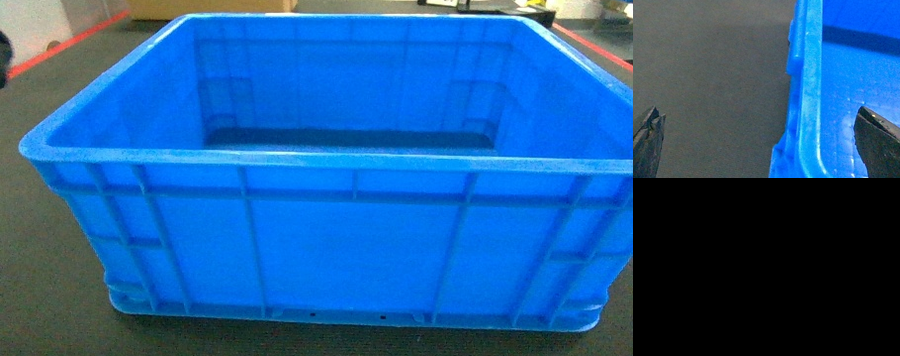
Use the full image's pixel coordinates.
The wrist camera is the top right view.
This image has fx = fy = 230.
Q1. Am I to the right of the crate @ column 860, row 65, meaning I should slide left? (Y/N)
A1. N.

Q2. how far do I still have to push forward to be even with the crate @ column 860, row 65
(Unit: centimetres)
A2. 26.2 centimetres.

